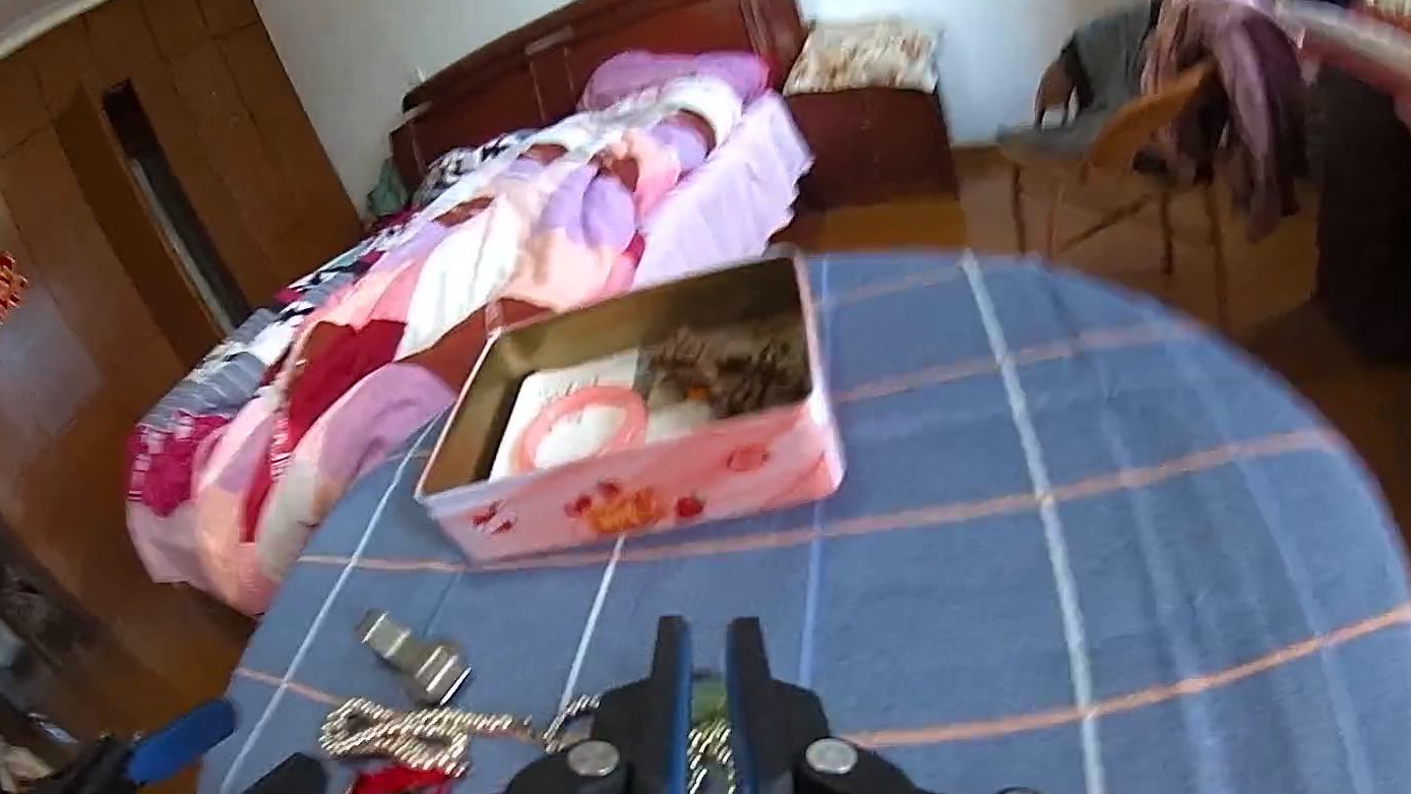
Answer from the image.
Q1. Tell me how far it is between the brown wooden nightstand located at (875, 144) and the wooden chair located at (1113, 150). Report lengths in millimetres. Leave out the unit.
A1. 1211

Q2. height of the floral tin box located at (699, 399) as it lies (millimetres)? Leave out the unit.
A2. 46

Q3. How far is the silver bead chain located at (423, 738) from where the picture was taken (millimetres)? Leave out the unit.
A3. 227

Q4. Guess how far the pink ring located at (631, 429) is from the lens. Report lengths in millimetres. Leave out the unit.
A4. 326

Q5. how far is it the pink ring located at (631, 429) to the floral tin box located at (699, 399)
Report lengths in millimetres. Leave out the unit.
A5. 41

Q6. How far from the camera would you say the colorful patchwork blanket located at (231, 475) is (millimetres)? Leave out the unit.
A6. 841

